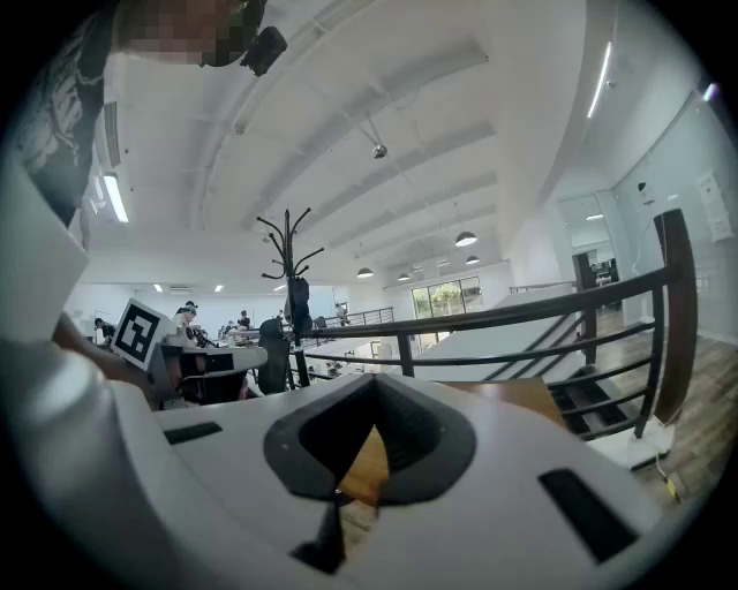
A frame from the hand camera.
Input: nearer the camera? the spot at 291,318 or the spot at 242,190
Answer in a sentence.
Output: It's the spot at 291,318.
Input: Let me know the depth of the spot at 391,154. (in m) Tell me briefly.
Output: 2.88 m from the camera.
Input: Give me the depth of the spot at 473,169. (in m) Answer in a sentence.
Output: The camera is 3.14 m from the spot at 473,169.
Input: quick check: the spot at 444,203 or the spot at 347,163 closer to cam? Tell me briefly.
Output: The spot at 347,163, I think.
